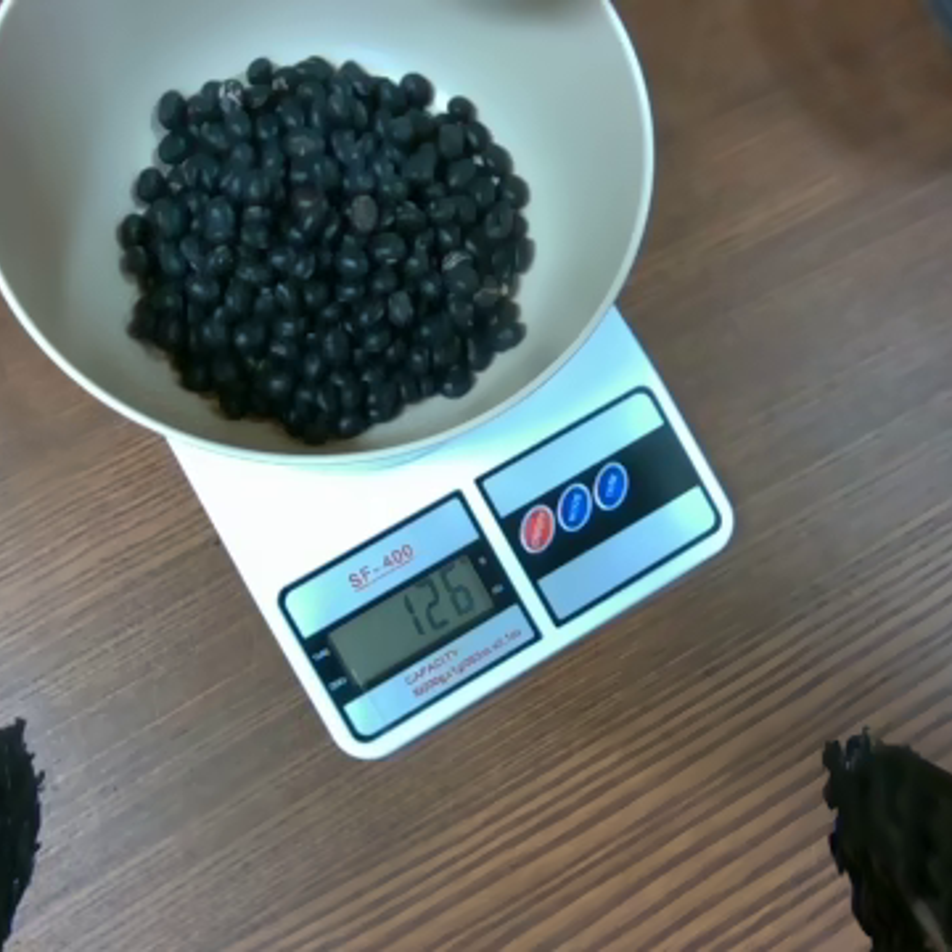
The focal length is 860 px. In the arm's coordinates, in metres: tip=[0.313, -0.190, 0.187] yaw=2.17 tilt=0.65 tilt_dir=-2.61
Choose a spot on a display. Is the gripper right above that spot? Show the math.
Display: at (419, 614)
Going straight down, the gripper lands at: (420, 689)
Error right in the image ≈ -0.001 m
Error up in the image ≈ 0.024 m
Image right, in the arm's axes = (cos(yaw), sin(yaw)) = (cos(2.17), sin(2.17)) = (-0.564, 0.826)
Image up, in the arm's axes = (-sin(yaw), cos(yaw)) = (-0.826, -0.564)
Move = error right × image right + error up × image up = -0.001 × (-0.564, 0.826) + 0.024 × (-0.826, -0.564) = (-0.019, -0.014) m
Target = tip + move = (0.313, -0.190) + (-0.019, -0.014) = (0.294, -0.204) m
Length of the move = √((-0.019)² + (-0.014)²) = 0.024 m
Lined up (within 0.02 m)? 0.024 ≥ 0.02, so no
